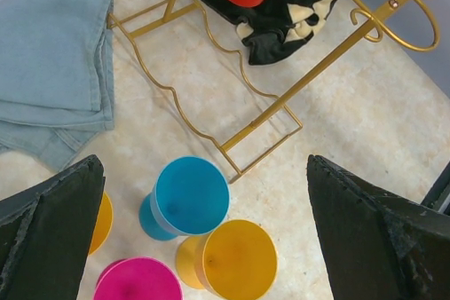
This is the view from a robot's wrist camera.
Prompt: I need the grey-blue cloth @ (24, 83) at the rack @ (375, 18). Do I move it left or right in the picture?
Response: right

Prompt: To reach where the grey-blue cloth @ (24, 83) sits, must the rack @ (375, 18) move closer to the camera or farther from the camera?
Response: farther

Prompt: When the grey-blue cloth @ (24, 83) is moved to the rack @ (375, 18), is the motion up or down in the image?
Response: up

